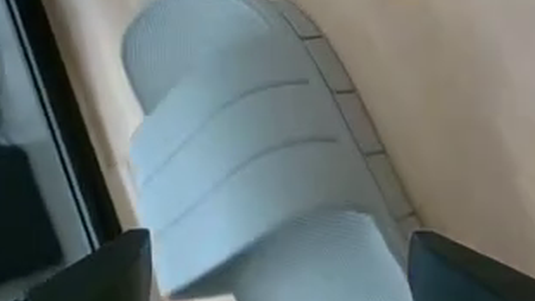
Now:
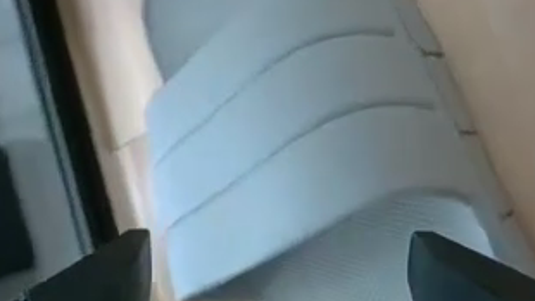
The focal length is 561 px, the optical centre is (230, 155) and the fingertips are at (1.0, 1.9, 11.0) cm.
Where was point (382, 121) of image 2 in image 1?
[300, 154]
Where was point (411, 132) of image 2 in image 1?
[322, 160]
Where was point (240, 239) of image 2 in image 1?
[206, 246]
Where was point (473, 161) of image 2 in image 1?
[374, 177]
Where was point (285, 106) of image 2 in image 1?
[231, 144]
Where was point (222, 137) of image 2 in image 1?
[187, 167]
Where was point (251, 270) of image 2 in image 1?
[213, 271]
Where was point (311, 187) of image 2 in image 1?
[253, 206]
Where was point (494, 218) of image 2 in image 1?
[390, 222]
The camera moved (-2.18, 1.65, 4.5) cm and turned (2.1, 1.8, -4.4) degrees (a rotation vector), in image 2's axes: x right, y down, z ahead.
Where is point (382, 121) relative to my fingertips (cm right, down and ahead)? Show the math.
Match in image 1: (300, 154)
Lens distortion: small
With the camera's turn undone = (300, 154) rotated by (-2.1, -1.8, 4.4) degrees = (281, 179)
Parallax in x = 281 - 382 = -101 px
Pixels from centre = 281 - 230 = 51 px
Depth = (focal length * move right - pixels from centre * move ahead) / parallax = (561 * (-2.18) - 51 * 4.5) / (-101) = (-1222.98 - 229.5) / (-101) = -1452.48 / (-101) = 14.4 cm
Right of the camera = (x - centre x) * depth / focal length = (382 - 230) * 14.4 / 561 = 3.9 cm
Down from the camera = (y - centre y) * depth / focal length = (121 - 155) * 14.4 / 561 = -0.9 cm
From the fingertips = (right, down, depth) - fingertips = (3.9, -0.9, 14.4) - (1.0, 1.9, 11.0) = (2.9, -2.8, 3.4) cm
Between the fingers? no
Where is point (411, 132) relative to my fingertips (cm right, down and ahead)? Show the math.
Match in image 1: (322, 160)
Lens distortion: small
With the camera's turn undone = (322, 160) rotated by (-2.1, -1.8, 4.4) degrees = (303, 187)
Parallax in x = 303 - 411 = -108 px
Pixels from centre = 303 - 230 = 73 px
Depth = (focal length * move right - pixels from centre * move ahead) / parallax = (561 * (-2.18) - 73 * 4.5) / (-108) = (-1222.98 - 328.5) / (-108) = -1551.48 / (-108) = 14.4 cm
Right of the camera = (x - centre x) * depth / focal length = (411 - 230) * 14.4 / 561 = 4.6 cm
Down from the camera = (y - centre y) * depth / focal length = (132 - 155) * 14.4 / 561 = -0.6 cm
From the fingertips = (right, down, depth) - fingertips = (4.6, -0.6, 14.4) - (1.0, 1.9, 11.0) = (3.6, -2.5, 3.4) cm
Between the fingers? no
